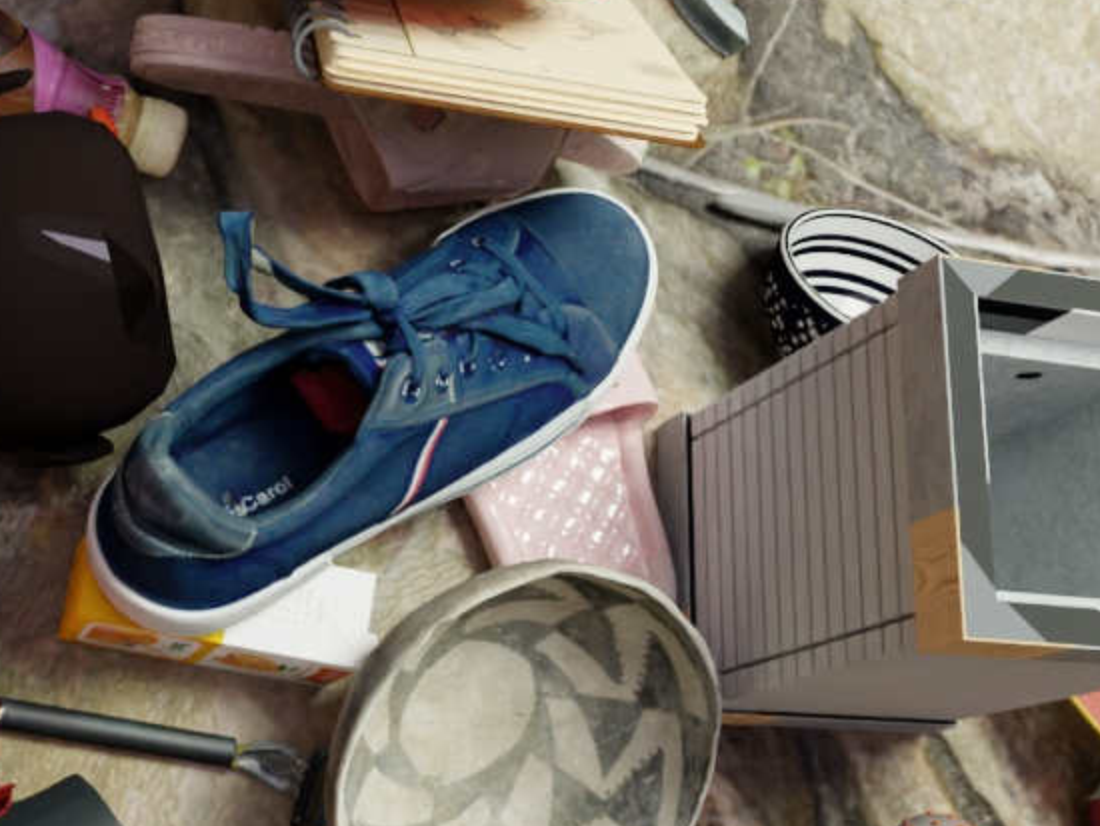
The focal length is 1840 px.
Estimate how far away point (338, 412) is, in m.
0.675
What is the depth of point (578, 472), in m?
0.811
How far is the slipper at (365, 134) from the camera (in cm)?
82.2
